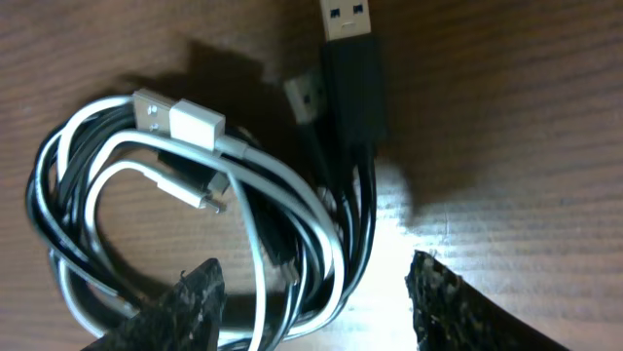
the surface at [559, 101] depth (from camera):
9cm
proximity winner the long black plug at [350, 58] vs the flat coil at [196, 196]:
the long black plug
the white plug at [190, 120] depth:
9cm
